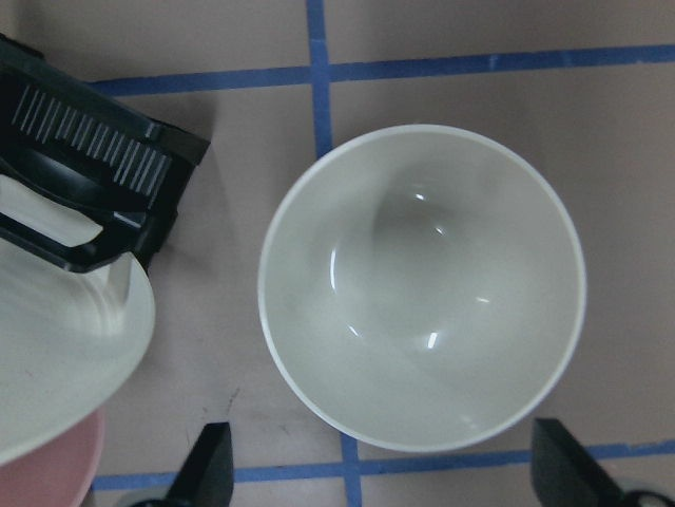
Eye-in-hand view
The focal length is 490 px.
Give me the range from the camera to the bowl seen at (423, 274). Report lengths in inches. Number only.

11.7

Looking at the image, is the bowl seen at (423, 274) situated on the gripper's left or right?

right

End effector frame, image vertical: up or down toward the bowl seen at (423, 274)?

up

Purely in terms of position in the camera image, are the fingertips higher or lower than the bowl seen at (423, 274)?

lower

